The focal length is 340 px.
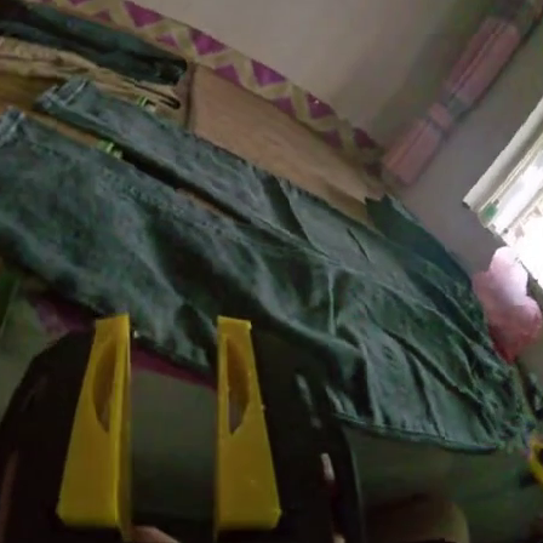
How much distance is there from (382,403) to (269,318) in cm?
19.0

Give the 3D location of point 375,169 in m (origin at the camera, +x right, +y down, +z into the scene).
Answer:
(0.797, -0.763, 2.545)

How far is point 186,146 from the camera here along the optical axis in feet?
1.974

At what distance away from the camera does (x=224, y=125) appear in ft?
2.949

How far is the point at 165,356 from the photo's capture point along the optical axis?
26.3 centimetres

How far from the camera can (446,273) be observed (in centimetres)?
110.7

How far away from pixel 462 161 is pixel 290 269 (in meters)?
2.170

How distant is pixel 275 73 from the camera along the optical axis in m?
2.157

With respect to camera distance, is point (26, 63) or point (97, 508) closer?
point (97, 508)

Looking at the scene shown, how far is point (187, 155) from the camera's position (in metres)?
0.574

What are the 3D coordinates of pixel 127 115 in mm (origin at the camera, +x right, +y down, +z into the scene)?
(-230, -275, 526)

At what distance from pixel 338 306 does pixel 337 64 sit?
7.389 feet

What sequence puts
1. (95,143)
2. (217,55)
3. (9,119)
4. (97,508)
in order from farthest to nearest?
1. (217,55)
2. (95,143)
3. (9,119)
4. (97,508)

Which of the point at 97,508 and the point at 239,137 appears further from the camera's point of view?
the point at 239,137

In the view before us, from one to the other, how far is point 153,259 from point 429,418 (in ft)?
1.475

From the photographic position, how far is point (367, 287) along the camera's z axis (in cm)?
55.4

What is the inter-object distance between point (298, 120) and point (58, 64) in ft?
6.586

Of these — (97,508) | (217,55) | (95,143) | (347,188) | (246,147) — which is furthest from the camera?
(217,55)

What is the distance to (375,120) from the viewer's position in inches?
95.23

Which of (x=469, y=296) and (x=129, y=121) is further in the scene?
(x=469, y=296)

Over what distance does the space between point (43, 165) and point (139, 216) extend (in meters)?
0.117

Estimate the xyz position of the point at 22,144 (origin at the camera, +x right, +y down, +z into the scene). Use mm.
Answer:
(-244, -141, 279)

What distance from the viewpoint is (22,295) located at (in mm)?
207
